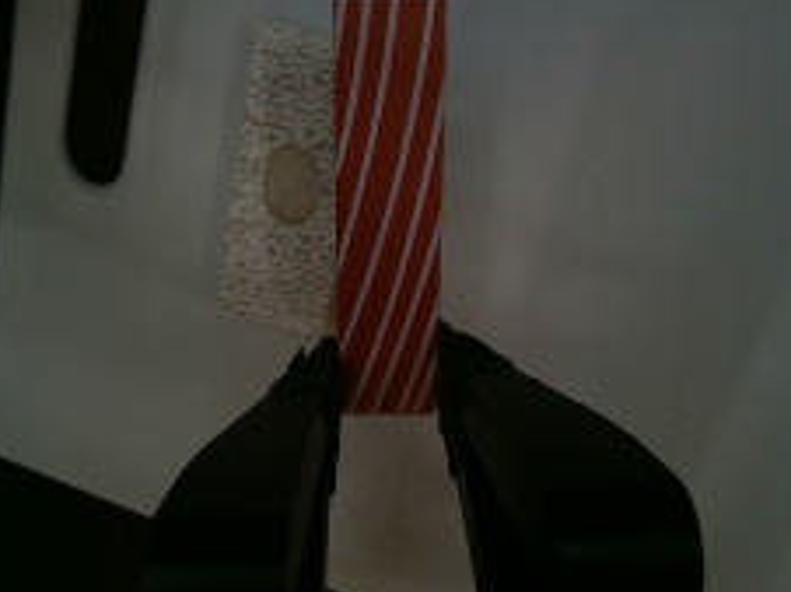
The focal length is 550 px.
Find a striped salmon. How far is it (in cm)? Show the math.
Position in the image: (386, 201)
Edge pixels: (337, 204), (439, 204)
Apparent span = 439 − 337 = 102 px
Actual span ≈ 2.4 cm
Distance = focal length × actual span ÷ apparent span = 550 × 2.4 ÷ 102 = 12.9 cm
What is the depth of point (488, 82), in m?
0.184
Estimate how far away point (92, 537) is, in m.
0.236
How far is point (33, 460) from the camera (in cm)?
23.1
